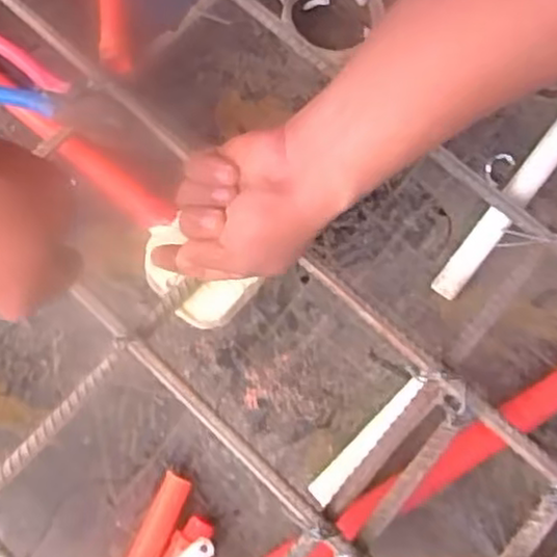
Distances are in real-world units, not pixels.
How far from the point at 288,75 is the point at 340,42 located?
0.189ft

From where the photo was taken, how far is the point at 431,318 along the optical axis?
2.062ft

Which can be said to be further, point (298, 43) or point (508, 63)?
point (298, 43)

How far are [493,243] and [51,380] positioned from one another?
0.368 m

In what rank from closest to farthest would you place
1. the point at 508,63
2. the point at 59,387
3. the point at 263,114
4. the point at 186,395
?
the point at 508,63, the point at 186,395, the point at 59,387, the point at 263,114

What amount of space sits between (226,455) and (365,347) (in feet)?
0.463

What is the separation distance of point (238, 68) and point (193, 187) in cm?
21.0

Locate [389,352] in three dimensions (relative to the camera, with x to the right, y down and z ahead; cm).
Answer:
(8.7, 5.7, 61.8)

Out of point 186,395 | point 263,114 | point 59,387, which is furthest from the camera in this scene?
point 263,114

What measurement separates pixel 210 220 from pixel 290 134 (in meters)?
0.078

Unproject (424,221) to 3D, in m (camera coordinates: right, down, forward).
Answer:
(0.122, -0.050, 0.642)

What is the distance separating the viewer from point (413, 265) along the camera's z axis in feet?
2.084

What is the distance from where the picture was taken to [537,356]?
62.9 centimetres

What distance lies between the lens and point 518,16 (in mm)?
349

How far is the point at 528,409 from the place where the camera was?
602mm

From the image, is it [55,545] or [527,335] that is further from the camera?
[527,335]

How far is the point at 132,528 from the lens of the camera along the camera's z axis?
1.908 ft

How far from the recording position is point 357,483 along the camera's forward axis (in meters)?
0.543

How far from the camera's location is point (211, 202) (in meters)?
0.489

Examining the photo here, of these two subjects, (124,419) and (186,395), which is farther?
(124,419)

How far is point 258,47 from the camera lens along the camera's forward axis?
66.1cm

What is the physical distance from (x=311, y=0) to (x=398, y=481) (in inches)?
16.38

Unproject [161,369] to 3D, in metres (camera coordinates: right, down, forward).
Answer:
(-0.084, 0.064, 0.531)
